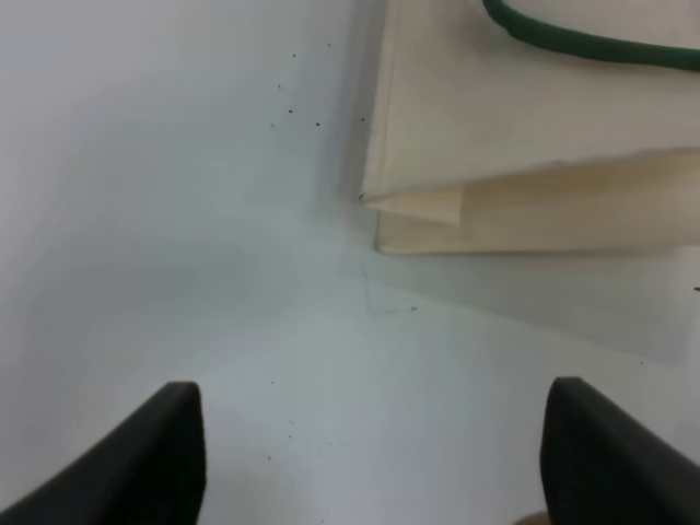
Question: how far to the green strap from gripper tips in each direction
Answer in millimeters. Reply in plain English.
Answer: It's 107 millimetres to the right, 48 millimetres up and 318 millimetres forward.

